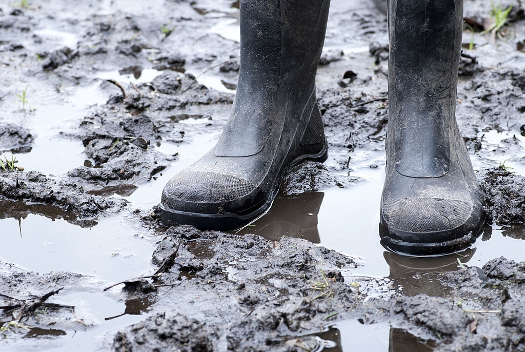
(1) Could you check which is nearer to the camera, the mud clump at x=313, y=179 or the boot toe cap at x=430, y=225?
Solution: the boot toe cap
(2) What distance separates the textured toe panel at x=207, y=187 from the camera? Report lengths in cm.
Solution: approximately 96 centimeters
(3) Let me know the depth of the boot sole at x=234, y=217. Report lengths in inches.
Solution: approximately 38 inches
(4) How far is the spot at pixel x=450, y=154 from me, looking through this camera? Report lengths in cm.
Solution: approximately 96 centimeters
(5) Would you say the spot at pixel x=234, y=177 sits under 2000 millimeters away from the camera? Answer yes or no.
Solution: yes
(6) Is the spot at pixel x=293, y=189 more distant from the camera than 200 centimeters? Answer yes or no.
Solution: no
